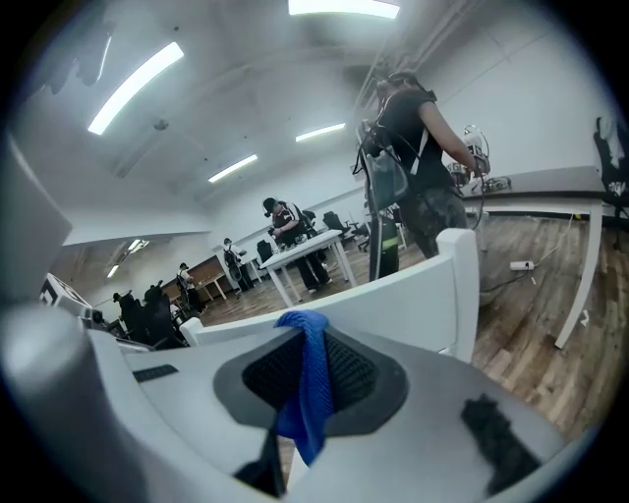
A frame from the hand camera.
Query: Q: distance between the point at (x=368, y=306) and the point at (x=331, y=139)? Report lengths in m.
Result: Somewhere around 5.08 metres.
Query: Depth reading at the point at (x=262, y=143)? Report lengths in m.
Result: It's roughly 3.05 metres from the lens.
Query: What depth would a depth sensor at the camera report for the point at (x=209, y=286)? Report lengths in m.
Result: Maybe 4.27 metres.
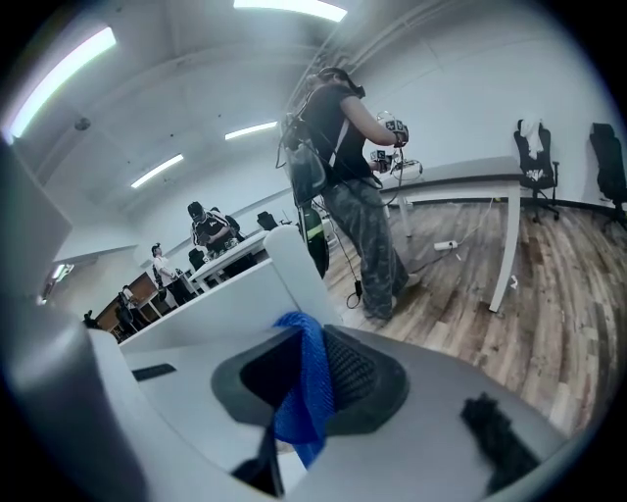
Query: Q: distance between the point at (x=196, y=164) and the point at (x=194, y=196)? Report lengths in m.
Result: Somewhere around 0.90 metres.
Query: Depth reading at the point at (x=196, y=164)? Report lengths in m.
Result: It's roughly 2.95 metres from the lens.
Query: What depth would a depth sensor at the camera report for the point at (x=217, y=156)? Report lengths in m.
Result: Maybe 3.22 metres.
